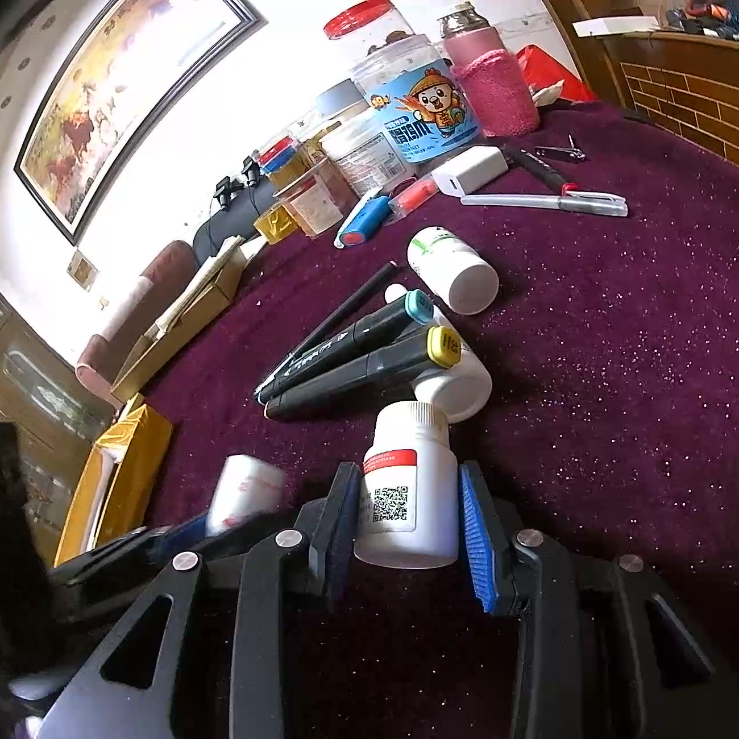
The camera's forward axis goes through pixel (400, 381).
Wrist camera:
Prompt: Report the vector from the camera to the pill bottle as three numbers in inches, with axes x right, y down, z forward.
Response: (0.1, 1.2, 4.2)

